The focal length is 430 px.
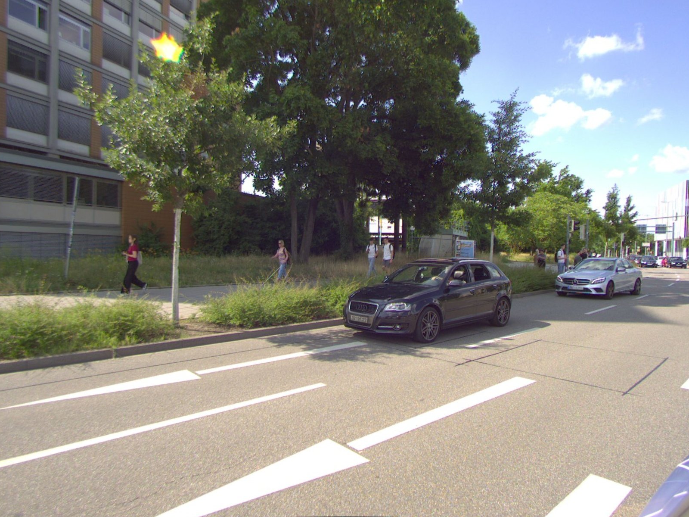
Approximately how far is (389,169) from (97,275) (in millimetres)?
11418

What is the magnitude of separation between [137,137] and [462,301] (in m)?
6.09

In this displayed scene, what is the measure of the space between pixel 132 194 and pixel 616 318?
2321cm

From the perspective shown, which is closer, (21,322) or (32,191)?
(21,322)

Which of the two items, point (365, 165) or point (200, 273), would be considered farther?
point (365, 165)

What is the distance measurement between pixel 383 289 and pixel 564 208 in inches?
1845

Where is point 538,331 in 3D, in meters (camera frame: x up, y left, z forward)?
(-1.39, -3.86, 8.46)

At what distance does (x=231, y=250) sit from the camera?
27.3 metres

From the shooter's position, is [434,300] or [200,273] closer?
[434,300]

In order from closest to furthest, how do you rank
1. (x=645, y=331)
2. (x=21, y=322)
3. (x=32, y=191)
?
(x=21, y=322), (x=645, y=331), (x=32, y=191)

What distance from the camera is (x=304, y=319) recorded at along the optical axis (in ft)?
28.9

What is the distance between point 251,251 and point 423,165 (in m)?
11.3

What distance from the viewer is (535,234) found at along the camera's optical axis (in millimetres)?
47732

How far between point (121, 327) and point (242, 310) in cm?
216

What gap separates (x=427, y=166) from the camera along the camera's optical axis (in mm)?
21860

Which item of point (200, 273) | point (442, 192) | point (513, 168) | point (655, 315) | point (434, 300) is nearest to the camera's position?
point (434, 300)

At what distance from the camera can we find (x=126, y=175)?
25.0 feet

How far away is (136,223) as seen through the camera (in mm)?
22983

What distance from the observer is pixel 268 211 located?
104 ft

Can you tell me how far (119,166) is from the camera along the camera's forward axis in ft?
25.1

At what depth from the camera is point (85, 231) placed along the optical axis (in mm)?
21543

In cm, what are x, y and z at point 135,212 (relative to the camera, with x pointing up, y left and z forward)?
(248, 1160, 2389)

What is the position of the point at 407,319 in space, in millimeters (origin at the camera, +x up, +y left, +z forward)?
(-991, -1047, 7148)
